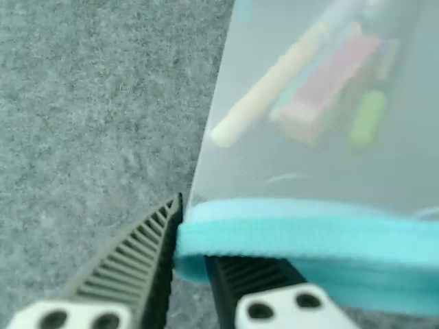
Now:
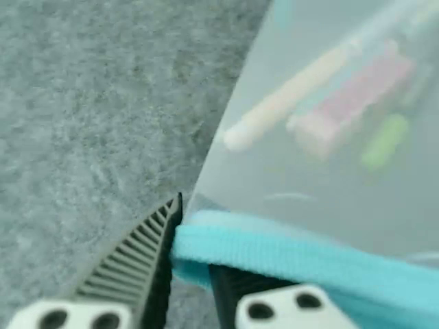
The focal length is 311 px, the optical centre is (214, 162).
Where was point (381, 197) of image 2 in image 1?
[405, 194]
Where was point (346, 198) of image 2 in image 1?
[371, 193]
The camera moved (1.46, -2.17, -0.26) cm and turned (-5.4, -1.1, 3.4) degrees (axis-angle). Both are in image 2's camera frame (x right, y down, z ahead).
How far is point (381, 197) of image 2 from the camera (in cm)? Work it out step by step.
Match in image 1: (405, 194)
Lens distortion: small
Corrected for the turn = (405, 194) rotated by (5.4, 1.1, -3.4) degrees = (413, 153)
Parallax in y = 153 − 197 = -44 px
Pixels from centre = 153 − 162 = -9 px
Depth = (focal length × move down − pixels from centre × move ahead) ÷ parallax = (311 × (-2.17) − (-9) × (-0.26)) ÷ (-44) = (-674.87 − 2.34) ÷ (-44) = -677.21 ÷ (-44) = 15.4 cm
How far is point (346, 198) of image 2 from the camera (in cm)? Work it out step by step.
Match in image 1: (371, 193)
Lens distortion: small
Corrected for the turn = (371, 193) rotated by (5.4, 1.1, -3.4) degrees = (379, 154)
Parallax in y = 154 − 198 = -44 px
Pixels from centre = 154 − 162 = -8 px
Depth = (focal length × move down − pixels from centre × move ahead) ÷ parallax = (311 × (-2.17) − (-8) × (-0.26)) ÷ (-44) = (-674.87 − 2.08) ÷ (-44) = -676.95 ÷ (-44) = 15.4 cm
